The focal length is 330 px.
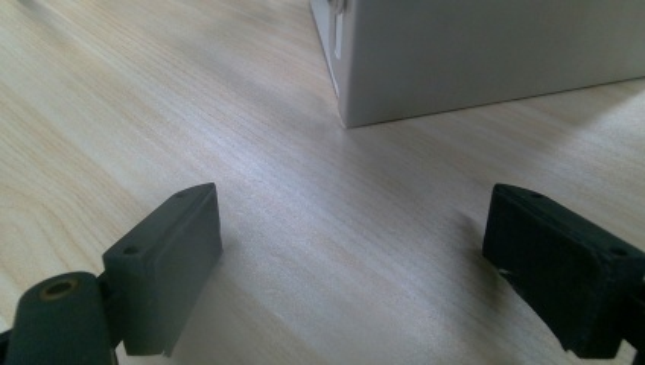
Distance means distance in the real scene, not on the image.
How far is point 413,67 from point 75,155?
12.4cm

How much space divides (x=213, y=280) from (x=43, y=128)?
94mm

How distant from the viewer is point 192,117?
0.13 meters

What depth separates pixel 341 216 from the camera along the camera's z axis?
4.26 inches

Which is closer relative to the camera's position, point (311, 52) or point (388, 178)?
point (388, 178)

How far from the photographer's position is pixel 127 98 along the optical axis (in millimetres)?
134

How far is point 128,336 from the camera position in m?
0.06

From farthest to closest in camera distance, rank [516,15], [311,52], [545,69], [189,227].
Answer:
[311,52]
[545,69]
[516,15]
[189,227]

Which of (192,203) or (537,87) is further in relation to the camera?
(537,87)

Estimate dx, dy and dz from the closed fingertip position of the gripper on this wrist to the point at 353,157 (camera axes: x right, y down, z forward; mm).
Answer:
(3, -15, 7)

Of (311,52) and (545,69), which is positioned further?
(311,52)

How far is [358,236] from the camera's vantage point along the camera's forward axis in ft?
0.34

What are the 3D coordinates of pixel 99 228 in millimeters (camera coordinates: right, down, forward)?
(-72, 15, 107)

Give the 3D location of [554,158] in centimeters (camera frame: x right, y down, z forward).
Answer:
(8.4, -0.8, 11.9)

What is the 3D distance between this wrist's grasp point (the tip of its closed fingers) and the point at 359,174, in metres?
0.01

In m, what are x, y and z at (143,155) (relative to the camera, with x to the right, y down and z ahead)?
(-0.065, -0.010, 0.120)

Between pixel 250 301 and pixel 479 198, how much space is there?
8.1 centimetres

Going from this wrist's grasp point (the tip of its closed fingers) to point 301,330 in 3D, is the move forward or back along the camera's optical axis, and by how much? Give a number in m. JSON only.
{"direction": "back", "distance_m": 0.020}

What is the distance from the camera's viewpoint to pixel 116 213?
0.11 m

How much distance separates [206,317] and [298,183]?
0.05m

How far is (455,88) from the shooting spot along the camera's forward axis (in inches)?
4.69

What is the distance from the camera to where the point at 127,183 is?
0.11 m

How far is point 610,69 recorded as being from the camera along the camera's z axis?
0.13 m

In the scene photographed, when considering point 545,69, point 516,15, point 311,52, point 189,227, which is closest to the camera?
point 189,227

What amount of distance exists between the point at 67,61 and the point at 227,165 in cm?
9.4

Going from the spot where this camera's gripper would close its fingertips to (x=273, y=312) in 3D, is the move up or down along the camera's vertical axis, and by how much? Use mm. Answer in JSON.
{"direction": "down", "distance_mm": 31}

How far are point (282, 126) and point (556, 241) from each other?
0.302ft
